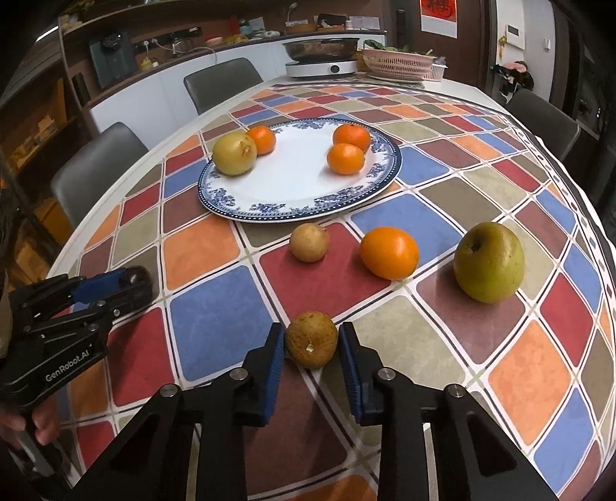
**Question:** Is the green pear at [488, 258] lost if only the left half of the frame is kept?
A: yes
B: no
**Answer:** A

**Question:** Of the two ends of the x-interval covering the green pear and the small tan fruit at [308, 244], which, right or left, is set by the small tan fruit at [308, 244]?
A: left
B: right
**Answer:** A

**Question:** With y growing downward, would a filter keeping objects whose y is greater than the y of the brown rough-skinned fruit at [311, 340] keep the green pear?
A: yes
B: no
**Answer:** B

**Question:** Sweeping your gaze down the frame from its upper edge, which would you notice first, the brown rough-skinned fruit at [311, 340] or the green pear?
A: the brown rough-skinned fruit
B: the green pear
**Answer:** B

